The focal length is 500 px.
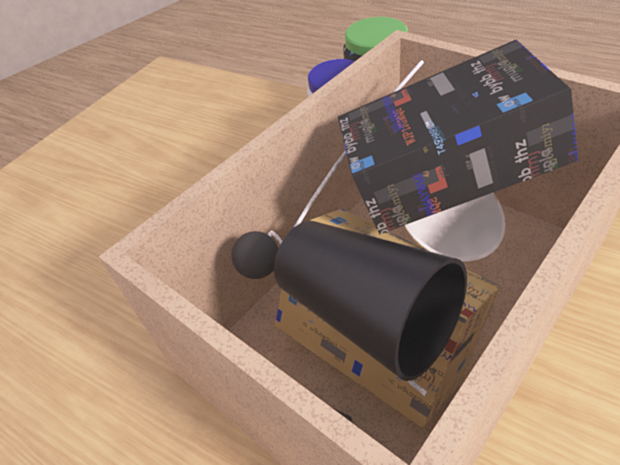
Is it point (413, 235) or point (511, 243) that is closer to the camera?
point (413, 235)

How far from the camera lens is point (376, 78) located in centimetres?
51.7

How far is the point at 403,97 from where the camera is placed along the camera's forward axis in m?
0.415

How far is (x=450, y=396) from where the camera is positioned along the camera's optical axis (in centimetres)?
42.7

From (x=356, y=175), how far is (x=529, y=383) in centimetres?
23.9

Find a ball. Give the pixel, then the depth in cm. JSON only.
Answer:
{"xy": [254, 254], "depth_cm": 39.5}

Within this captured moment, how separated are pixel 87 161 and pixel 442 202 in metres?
0.550

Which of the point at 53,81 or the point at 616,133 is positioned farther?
the point at 53,81

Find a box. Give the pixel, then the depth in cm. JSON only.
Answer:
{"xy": [459, 136], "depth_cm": 35.1}

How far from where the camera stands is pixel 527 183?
0.531 metres

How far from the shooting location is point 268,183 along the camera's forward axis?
0.449 metres

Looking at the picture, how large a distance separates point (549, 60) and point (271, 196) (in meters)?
2.051

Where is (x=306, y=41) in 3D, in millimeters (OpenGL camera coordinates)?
(-17, 940, -2462)

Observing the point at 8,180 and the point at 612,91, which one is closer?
the point at 612,91

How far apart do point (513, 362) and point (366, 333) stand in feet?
0.282

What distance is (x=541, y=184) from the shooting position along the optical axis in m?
0.520

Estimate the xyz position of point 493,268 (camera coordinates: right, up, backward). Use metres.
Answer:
(0.188, -0.037, -0.512)

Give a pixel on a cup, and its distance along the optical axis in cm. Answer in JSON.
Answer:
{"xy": [375, 292], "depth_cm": 29.2}

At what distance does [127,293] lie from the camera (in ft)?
1.219

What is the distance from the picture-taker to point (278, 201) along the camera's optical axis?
473 mm
